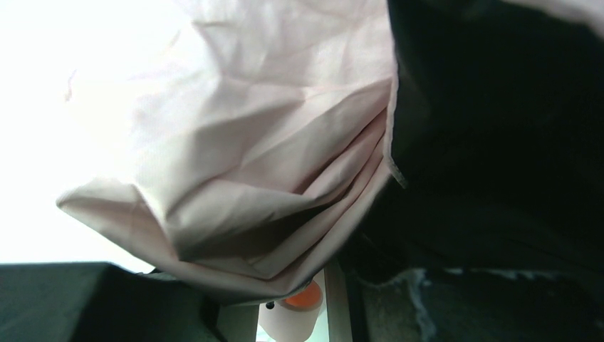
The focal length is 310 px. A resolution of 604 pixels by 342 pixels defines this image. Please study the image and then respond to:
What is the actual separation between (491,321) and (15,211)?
37.0 cm

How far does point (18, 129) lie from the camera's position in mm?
258

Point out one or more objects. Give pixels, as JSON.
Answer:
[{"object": "umbrella", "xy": [235, 142]}]

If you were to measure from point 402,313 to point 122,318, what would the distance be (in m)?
0.03

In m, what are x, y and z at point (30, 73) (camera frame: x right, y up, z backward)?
(-0.218, 0.080, -0.242)

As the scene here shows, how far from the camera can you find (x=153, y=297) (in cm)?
4.3

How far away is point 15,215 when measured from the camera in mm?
274

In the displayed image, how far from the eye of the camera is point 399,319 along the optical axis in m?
0.04

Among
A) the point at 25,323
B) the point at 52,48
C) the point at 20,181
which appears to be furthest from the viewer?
the point at 20,181

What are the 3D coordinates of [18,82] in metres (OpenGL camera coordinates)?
(-0.233, 0.075, -0.249)

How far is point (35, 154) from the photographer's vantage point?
0.830ft

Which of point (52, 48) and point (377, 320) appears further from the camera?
point (52, 48)

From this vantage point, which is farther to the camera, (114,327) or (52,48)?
(52,48)

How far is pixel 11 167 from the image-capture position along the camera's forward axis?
0.27 meters

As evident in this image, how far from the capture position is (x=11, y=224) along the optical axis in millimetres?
278

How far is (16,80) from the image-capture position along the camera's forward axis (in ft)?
0.82
